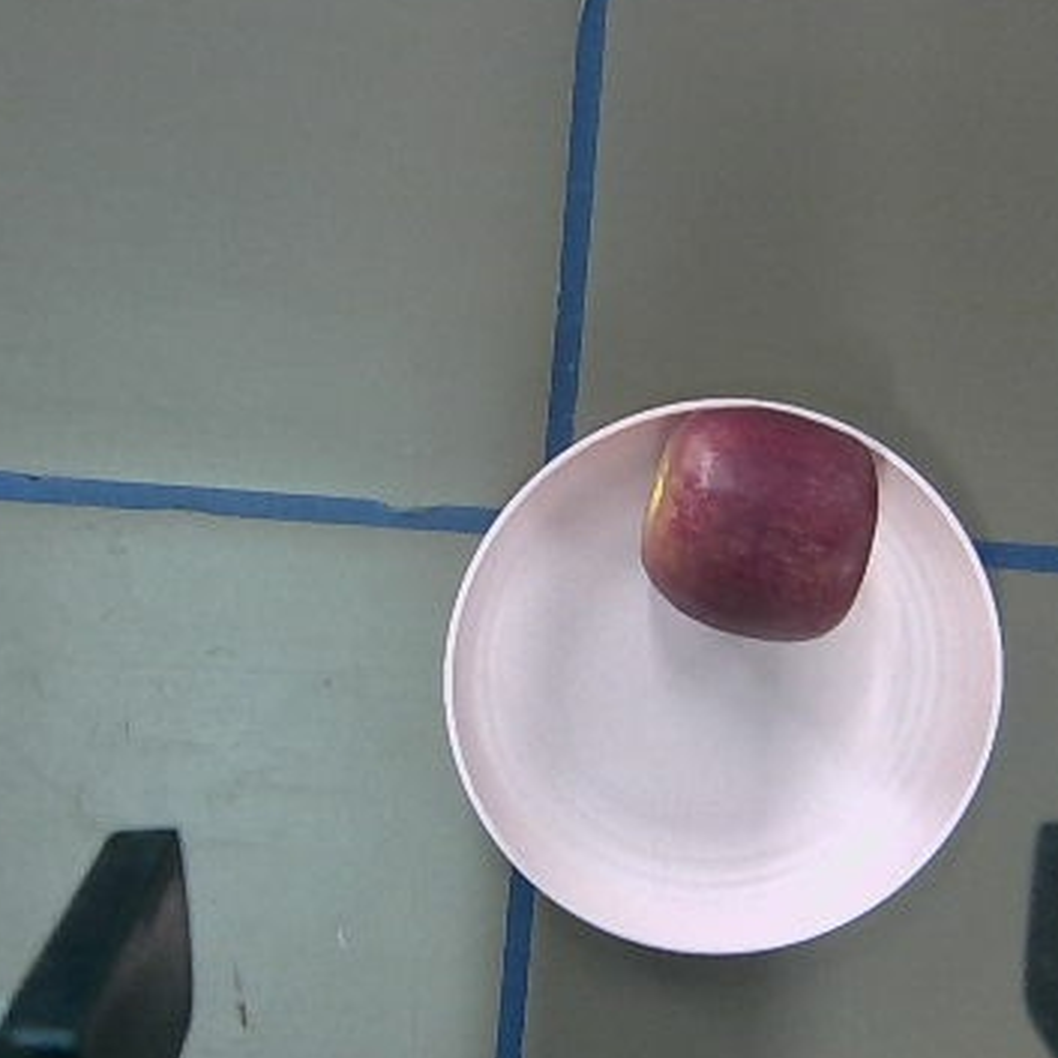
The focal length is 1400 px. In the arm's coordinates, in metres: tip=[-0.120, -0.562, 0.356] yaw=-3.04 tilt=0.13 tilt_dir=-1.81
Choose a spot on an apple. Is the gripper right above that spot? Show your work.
Apple: pixel (762, 514)
Where the gripper would land: (518, 556)
Offset right in the image ≈ 0.074 m
Offset up in the image ≈ 0.018 m
Image right, in the arm's axes = (cos(yaw), sin(yaw)) = (cos(-3.04), sin(-3.04)) = (-0.995, -0.101)
Image up, in the arm's axes = (-sin(yaw), cos(yaw)) = (0.101, -0.995)
Move = offset right · image right + offset up · image up = 0.074 · (-0.995, -0.101) + 0.018 · (0.101, -0.995) = (-0.072, -0.025) m
Target = tip + move = (-0.120, -0.562) + (-0.072, -0.025) = (-0.192, -0.587) m
Distance to move = √((-0.072)² + (-0.025)²) = 0.076 m
Lined up (within 0.02 m)? 0.076 ≥ 0.02, so no
